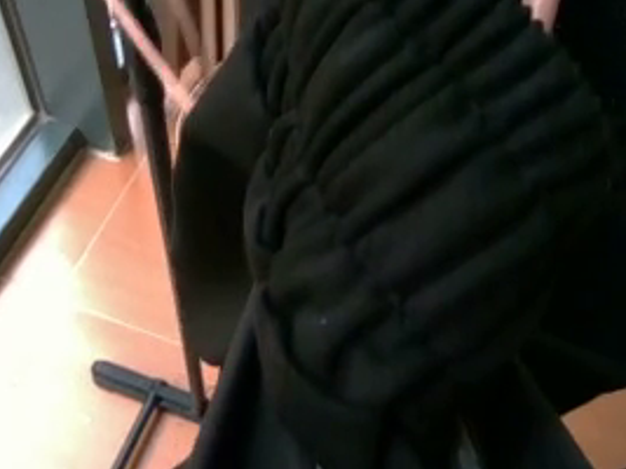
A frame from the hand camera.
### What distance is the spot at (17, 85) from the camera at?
Its depth is about 146.7 centimetres.

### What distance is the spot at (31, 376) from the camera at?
Its depth is about 126.1 centimetres.

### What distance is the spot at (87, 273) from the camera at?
Its depth is about 139.2 centimetres.

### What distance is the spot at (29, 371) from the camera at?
Its depth is about 126.6 centimetres.

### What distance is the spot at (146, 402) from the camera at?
Its depth is about 126.8 centimetres.

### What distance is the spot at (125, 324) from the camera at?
Its depth is about 134.4 centimetres.

